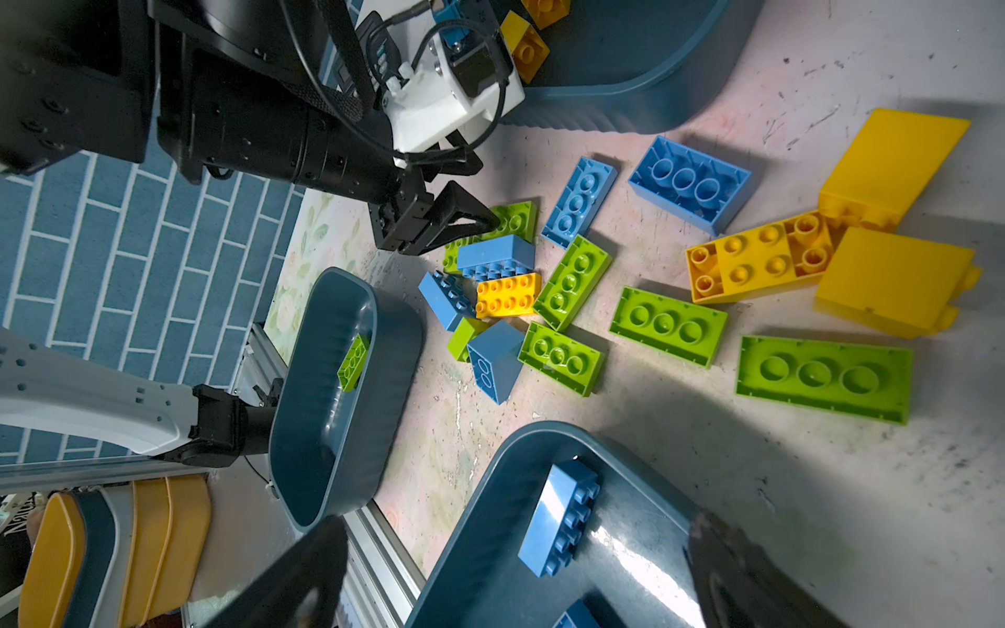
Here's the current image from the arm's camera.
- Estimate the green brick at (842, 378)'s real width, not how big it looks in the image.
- roughly 31mm
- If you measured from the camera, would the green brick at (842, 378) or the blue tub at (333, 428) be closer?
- The green brick, by the look of it.
